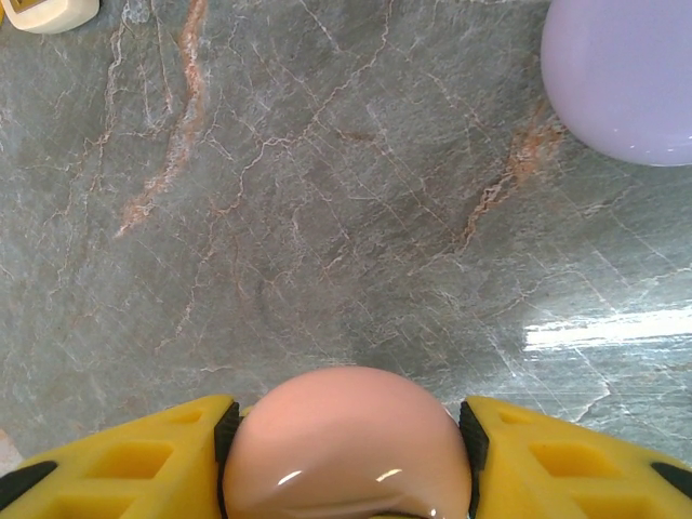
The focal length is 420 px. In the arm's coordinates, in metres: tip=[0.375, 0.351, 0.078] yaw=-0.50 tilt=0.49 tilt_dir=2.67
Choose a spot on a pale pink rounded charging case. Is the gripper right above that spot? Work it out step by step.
Pale pink rounded charging case: pixel (351, 442)
Going straight down, the gripper lands at: (433, 294)
Error right in the image ≈ 0.008 m, ignoring height (the point only appears left of the landing spot because of the viewpoint)
Error up in the image ≈ 0.014 m, ignoring height (the point only appears below the landing spot because of the viewpoint)
Image right, in the arm's axes = (cos(yaw), sin(yaw)) = (cos(-0.50), sin(-0.50)) = (0.878, -0.479)
Image up, in the arm's axes = (-sin(yaw), cos(yaw)) = (0.479, 0.878)
Move = error right × image right + error up × image up = 0.008 × (0.878, -0.479) + 0.014 × (0.479, 0.878) = (0.014, 0.008) m
Target = tip + move = (0.375, 0.351) + (0.014, 0.008) = (0.389, 0.359) m
Length of the move = √(0.014² + 0.008²) = 0.016 m
Lined up (within 0.02 m)? 0.016 < 0.02, so yes
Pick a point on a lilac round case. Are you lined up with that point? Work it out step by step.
Lilac round case: pixel (616, 56)
Going straight down, the gripper lands at: (433, 294)
Error right in the image ≈ 0.034 m
Error up in the image ≈ 0.071 m
Image right, in the arm's axes = (cos(yaw), sin(yaw)) = (cos(-0.50), sin(-0.50)) = (0.878, -0.479)
Image up, in the arm's axes = (-sin(yaw), cos(yaw)) = (0.479, 0.878)
Move = error right × image right + error up × image up = 0.034 × (0.878, -0.479) + 0.071 × (0.479, 0.878) = (0.064, 0.046) m
Target = tip + move = (0.375, 0.351) + (0.064, 0.046) = (0.439, 0.397) m
Length of the move = √(0.064² + 0.046²) = 0.079 m
Lined up (within 0.02 m)? 0.079 ≥ 0.02, so no
